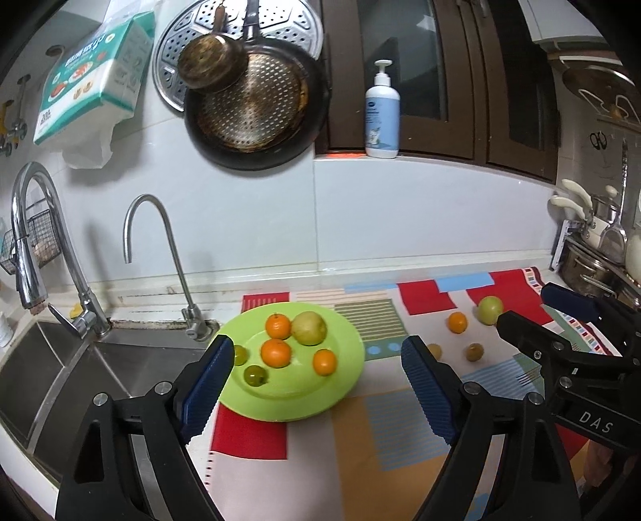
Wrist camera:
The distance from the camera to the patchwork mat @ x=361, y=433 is 224mm.
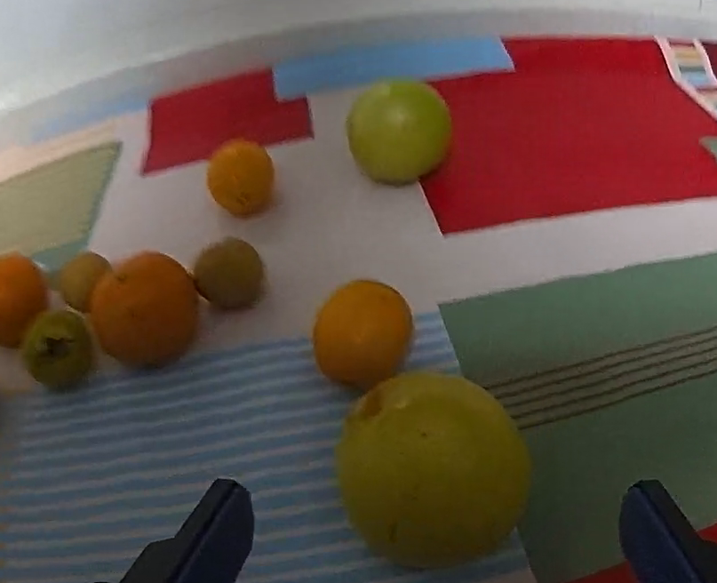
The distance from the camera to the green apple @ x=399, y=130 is 235mm.
